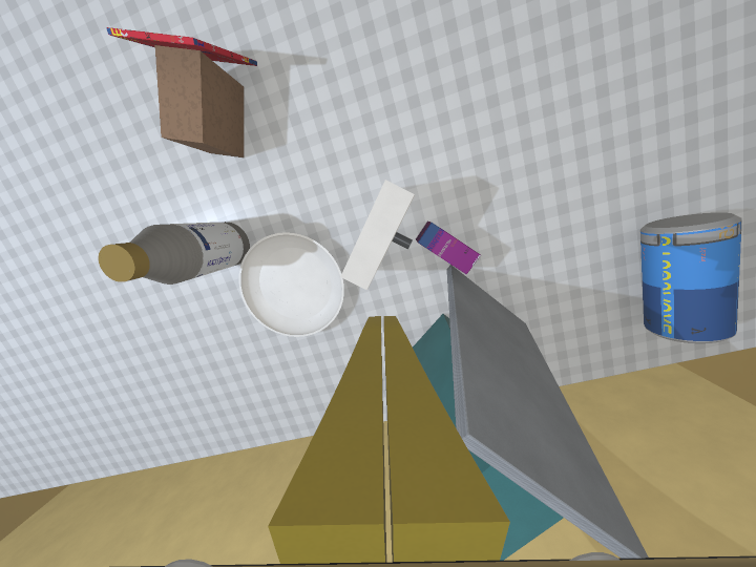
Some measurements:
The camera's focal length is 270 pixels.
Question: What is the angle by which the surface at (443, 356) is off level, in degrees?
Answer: 90

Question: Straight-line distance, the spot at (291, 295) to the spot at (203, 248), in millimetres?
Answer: 117

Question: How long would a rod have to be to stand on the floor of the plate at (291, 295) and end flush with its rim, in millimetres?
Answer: 14

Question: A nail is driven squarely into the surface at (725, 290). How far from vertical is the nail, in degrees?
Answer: 4

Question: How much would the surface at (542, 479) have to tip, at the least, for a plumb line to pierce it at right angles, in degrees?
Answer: 76

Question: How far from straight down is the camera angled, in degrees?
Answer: 15

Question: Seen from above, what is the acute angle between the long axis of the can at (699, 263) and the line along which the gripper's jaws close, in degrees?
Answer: 77

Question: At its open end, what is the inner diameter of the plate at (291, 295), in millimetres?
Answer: 130

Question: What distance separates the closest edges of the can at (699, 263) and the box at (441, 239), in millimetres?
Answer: 170

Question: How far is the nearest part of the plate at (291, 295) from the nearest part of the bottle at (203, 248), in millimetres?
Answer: 4

